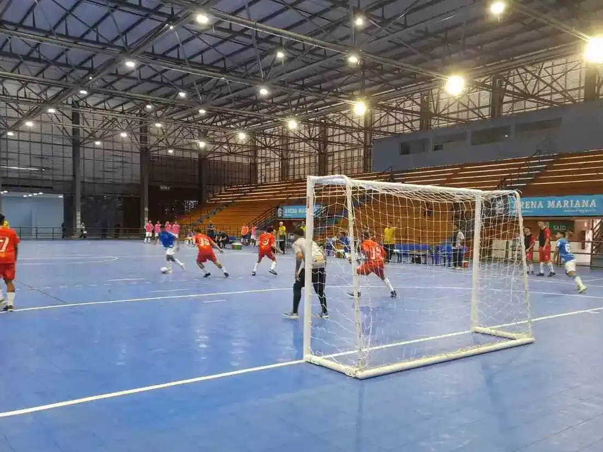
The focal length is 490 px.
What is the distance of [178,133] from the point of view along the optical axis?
44745 millimetres

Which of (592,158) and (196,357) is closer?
(196,357)

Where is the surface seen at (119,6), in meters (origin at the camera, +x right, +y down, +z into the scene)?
(-6.50, -7.85, 17.71)

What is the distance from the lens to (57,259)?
834 inches

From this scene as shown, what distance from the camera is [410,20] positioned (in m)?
19.6

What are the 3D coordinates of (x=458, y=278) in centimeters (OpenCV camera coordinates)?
(528, 175, 1630)

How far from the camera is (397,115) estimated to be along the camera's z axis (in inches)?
1610

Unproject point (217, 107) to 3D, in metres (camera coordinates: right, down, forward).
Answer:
(-4.54, -6.42, 26.60)

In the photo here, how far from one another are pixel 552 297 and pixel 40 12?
21.4m

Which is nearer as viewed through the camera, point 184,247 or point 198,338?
point 198,338

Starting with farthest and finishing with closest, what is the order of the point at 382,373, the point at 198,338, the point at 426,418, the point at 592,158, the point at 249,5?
the point at 592,158 → the point at 249,5 → the point at 198,338 → the point at 382,373 → the point at 426,418

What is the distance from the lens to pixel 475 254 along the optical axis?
7.88m

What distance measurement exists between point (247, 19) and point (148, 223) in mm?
23402

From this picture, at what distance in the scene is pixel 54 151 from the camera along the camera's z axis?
42443 mm

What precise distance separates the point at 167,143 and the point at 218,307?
3620 centimetres

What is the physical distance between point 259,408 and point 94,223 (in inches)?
1847

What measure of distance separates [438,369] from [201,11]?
12.1 m

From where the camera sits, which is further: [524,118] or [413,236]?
[524,118]

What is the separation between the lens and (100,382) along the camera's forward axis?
5.29 m

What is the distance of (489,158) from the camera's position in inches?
1240

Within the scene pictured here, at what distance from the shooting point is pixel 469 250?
2006cm

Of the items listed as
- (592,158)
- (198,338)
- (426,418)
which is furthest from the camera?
(592,158)

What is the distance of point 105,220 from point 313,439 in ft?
157
